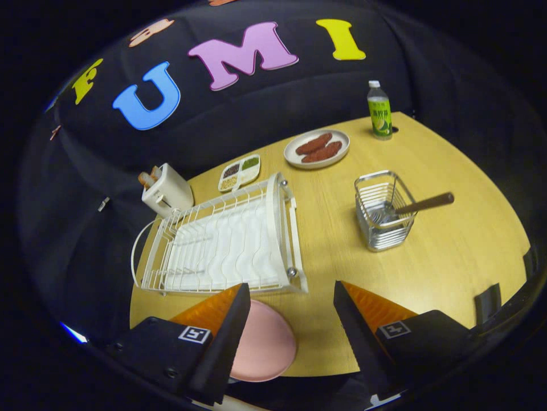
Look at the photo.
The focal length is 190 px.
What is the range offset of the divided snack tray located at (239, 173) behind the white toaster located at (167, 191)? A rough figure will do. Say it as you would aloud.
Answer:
Ten centimetres.
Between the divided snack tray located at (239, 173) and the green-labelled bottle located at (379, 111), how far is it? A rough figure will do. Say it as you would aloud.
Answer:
Forty-nine centimetres.
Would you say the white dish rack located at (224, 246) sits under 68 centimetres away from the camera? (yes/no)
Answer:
Yes.
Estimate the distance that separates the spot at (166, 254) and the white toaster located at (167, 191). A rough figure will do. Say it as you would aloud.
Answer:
Twenty-two centimetres.
